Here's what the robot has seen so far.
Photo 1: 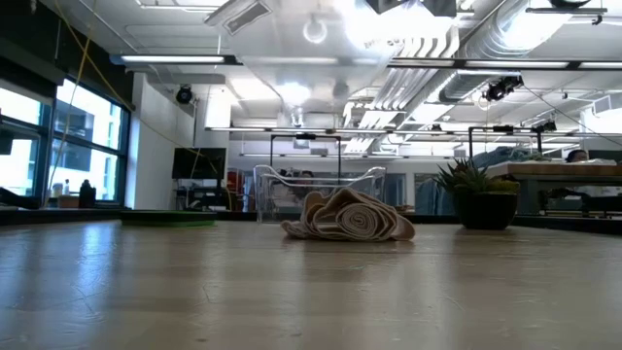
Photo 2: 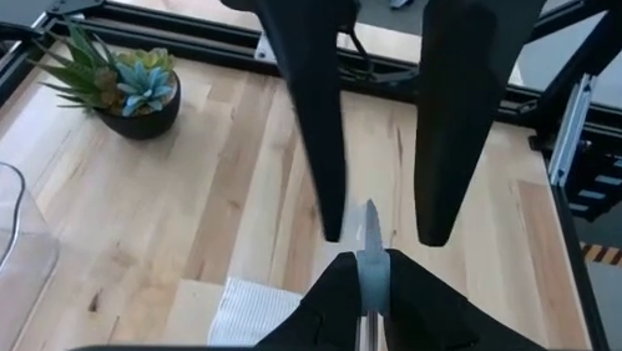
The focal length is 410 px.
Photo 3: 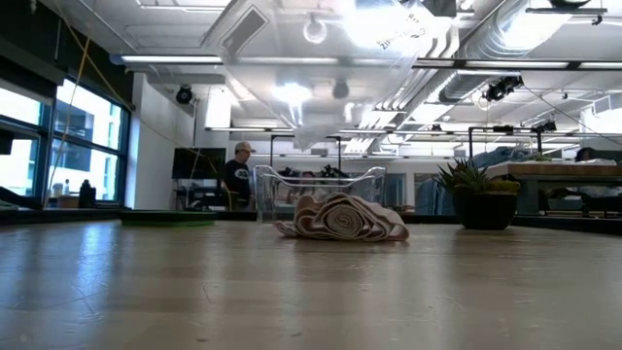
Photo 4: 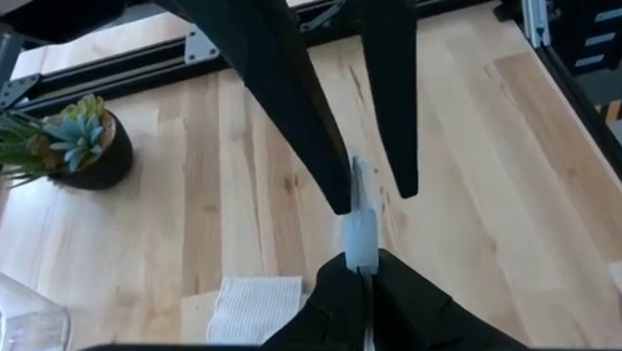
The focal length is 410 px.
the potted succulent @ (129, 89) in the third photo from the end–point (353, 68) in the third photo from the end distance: 32 cm
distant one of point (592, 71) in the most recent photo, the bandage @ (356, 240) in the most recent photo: Point (592, 71) in the most recent photo
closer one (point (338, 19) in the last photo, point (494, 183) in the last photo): Point (494, 183) in the last photo
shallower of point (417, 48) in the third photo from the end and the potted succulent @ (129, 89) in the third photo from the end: The potted succulent @ (129, 89) in the third photo from the end
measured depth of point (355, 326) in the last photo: 6 cm
